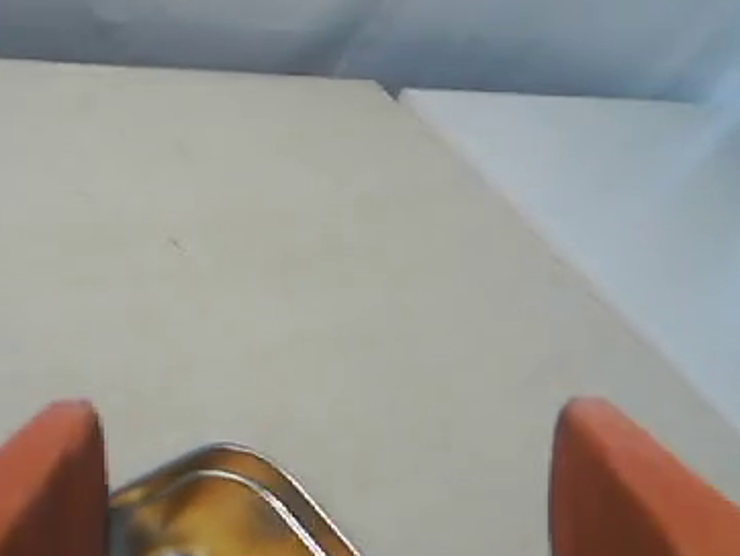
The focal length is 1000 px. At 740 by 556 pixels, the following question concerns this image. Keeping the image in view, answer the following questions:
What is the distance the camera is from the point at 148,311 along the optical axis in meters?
0.57

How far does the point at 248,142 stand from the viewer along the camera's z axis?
2.623 ft

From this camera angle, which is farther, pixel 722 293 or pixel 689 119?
pixel 689 119

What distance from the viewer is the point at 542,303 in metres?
0.90

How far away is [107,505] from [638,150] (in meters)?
1.45

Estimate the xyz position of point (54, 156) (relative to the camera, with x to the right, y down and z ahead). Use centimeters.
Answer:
(-20.0, -7.7, 62.7)

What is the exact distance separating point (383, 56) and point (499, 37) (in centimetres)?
23.3

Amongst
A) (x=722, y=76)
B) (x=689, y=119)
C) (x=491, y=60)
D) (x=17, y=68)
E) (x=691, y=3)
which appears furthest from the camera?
(x=722, y=76)

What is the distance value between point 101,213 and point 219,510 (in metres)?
0.24

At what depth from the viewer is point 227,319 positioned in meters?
0.61

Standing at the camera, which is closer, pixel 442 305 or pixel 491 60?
pixel 442 305

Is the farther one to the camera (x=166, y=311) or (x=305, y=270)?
(x=305, y=270)

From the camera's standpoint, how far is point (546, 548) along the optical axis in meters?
0.63

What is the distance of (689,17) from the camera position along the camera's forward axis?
1714mm

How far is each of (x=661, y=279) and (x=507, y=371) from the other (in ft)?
1.39

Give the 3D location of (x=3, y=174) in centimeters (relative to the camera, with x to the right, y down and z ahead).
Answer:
(-21.7, -6.1, 58.5)

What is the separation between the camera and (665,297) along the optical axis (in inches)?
42.74

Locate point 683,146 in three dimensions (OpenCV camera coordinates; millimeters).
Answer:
(516, -219, 1685)

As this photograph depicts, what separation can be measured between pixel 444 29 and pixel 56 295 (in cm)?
76.4

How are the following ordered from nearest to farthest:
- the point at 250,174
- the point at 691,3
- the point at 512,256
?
1. the point at 250,174
2. the point at 512,256
3. the point at 691,3

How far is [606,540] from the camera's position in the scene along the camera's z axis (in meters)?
0.10

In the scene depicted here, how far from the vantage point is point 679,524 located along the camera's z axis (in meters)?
0.09

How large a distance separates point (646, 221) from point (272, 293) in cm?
71.4
